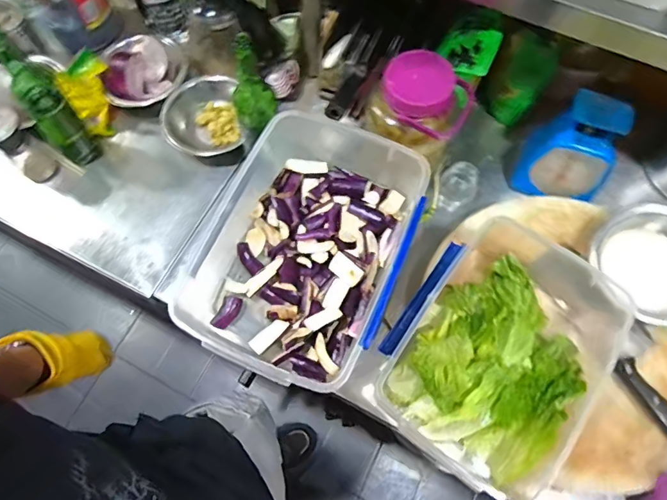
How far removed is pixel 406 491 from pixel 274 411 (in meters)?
0.45

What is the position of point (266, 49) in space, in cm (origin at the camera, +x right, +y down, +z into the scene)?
(-12.5, -37.2, 82.6)

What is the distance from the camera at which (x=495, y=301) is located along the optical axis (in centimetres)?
63.6

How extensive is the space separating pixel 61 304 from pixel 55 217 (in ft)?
2.81

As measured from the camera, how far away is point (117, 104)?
781 mm

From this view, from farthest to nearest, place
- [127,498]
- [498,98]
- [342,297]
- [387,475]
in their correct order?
[387,475] → [498,98] → [342,297] → [127,498]

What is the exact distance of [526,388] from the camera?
0.57m

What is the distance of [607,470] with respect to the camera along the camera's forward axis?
57.7 centimetres

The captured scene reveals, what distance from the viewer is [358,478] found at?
52.21 inches

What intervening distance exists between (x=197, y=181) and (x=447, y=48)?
45.6 cm

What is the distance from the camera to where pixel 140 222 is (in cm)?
74.1

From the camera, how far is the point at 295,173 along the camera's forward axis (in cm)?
63.1

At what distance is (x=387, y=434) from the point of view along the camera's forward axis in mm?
1360

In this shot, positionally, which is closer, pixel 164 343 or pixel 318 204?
pixel 318 204

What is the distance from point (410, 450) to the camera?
135.6 cm

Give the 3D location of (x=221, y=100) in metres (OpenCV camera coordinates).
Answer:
(-0.207, -0.274, 0.814)

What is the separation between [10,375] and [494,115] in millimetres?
862

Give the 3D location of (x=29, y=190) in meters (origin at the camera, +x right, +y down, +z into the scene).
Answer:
(-0.539, -0.106, 0.762)

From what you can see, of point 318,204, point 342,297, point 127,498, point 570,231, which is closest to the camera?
point 127,498

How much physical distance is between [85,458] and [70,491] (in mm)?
31

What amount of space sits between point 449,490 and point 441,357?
916 mm

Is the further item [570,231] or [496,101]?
[496,101]

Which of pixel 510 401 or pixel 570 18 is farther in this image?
pixel 570 18
